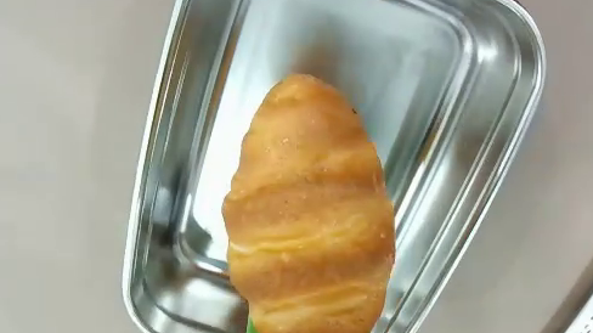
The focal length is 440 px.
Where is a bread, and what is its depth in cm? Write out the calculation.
Pixel: (306, 208)
Edge pixels: (229, 260), (393, 260)
Span in pixels = 393 − 229 = 164 px
Physical span ≈ 4.4 cm
Distance from the camera = focal length × physical span / span in pixels = 440 × 4.4 / 164 = 11.8 cm
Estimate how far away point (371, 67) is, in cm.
18.8
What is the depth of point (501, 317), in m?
0.253
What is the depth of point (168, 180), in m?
0.186
